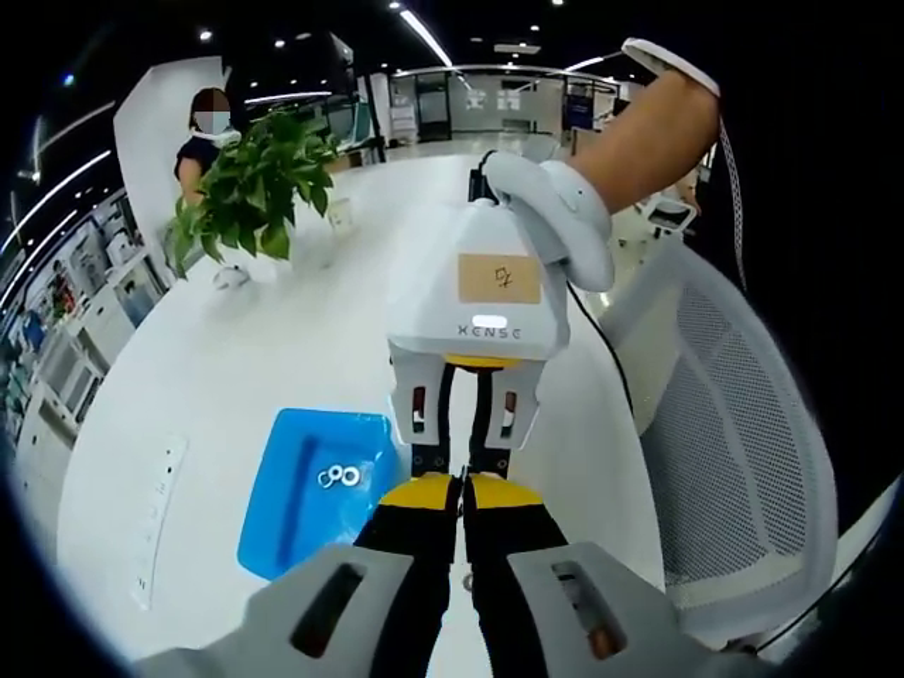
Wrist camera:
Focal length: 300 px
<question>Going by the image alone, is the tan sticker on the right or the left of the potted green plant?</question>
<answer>Right.</answer>
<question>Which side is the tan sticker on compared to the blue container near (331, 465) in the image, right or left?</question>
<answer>Right.</answer>
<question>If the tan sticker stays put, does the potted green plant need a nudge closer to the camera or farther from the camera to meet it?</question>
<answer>Closer.</answer>
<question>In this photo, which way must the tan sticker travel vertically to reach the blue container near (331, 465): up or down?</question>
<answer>Down.</answer>
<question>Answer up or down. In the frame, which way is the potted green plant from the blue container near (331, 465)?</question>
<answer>Up.</answer>
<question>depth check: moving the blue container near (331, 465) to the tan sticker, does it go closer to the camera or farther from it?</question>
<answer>Closer.</answer>
